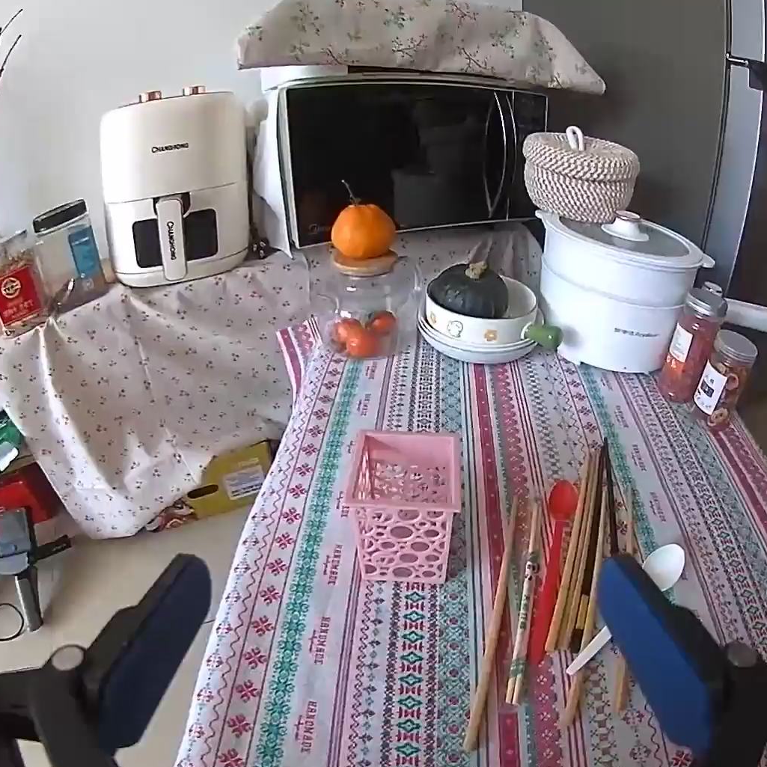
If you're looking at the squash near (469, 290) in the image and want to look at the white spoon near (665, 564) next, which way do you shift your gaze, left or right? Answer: Right.
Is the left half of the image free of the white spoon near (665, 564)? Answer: Yes.
